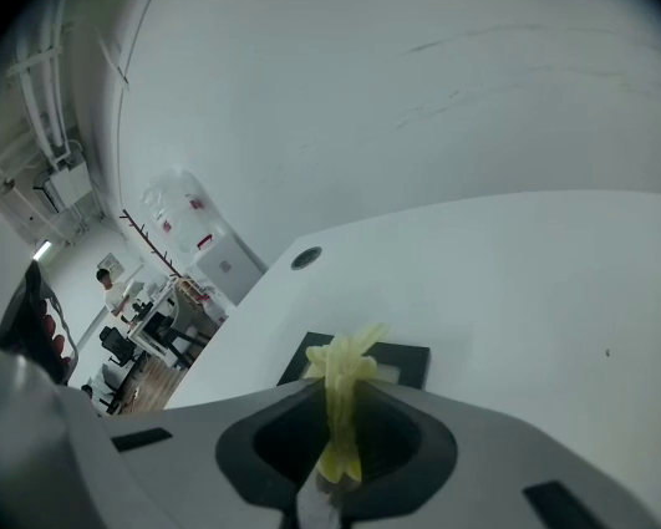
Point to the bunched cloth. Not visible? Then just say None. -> 340,393
